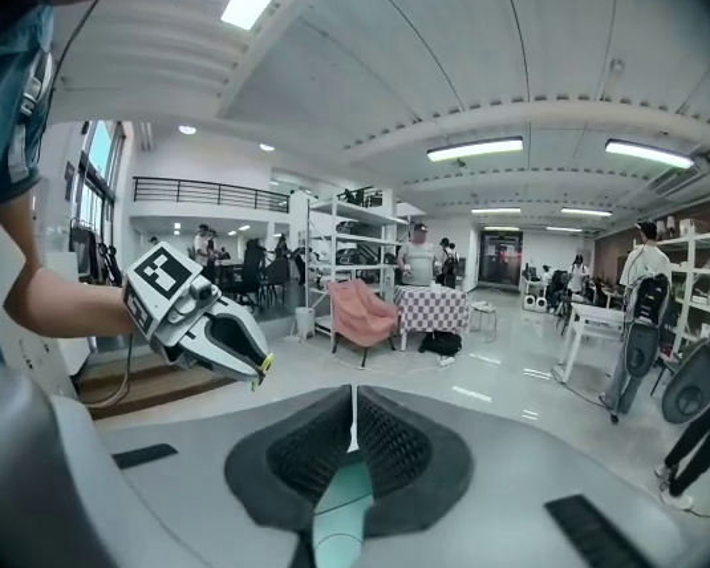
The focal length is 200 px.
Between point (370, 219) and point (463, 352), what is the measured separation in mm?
3440

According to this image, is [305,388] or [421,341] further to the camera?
[421,341]

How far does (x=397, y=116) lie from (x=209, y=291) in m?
3.874

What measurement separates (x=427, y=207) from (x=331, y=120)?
537.6cm

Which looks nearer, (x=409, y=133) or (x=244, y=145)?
(x=409, y=133)

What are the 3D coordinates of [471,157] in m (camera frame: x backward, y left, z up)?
(-3.761, -2.665, 2.888)

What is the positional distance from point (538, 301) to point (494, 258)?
8.196 feet

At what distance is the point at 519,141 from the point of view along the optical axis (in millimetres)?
2121

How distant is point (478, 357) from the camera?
3.035 metres

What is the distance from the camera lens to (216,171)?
8020 mm

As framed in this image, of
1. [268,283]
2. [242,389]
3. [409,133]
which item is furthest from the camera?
[268,283]

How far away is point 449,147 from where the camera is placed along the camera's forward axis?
2.838 m

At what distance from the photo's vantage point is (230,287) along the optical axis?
12.288ft

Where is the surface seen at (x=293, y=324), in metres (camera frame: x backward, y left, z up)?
(-3.901, 1.225, -0.815)

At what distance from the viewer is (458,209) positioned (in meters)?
6.882

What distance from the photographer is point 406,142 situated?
315.4 centimetres

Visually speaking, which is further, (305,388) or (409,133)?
(409,133)

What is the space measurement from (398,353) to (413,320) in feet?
2.039

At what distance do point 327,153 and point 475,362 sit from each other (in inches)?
197.11

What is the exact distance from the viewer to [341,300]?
3211 millimetres

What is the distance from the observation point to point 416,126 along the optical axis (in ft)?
9.557

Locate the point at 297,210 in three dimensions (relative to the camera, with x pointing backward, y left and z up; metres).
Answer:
(-10.482, 3.142, 4.065)

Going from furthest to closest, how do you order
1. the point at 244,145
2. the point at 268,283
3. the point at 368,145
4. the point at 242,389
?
the point at 244,145 → the point at 268,283 → the point at 368,145 → the point at 242,389
